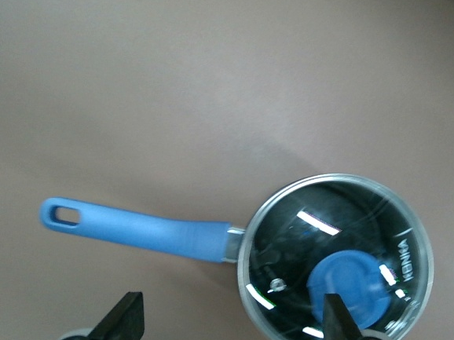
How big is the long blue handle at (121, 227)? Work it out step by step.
Physical span ≈ 17.5 cm
Edges: (39, 215), (239, 245)
Apparent span = √((239 - 39)² + (245 - 215)²) = 202 px
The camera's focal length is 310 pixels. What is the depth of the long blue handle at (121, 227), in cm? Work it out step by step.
Depth = focal length × physical span / apparent span = 310 × 17.5 / 202 = 26.9 cm
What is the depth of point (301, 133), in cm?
35.0
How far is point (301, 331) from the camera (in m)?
0.283
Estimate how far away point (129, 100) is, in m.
0.352
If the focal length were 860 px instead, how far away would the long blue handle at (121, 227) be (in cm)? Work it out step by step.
Depth = focal length × physical span / apparent span = 860 × 17.5 / 202 = 74.5 cm
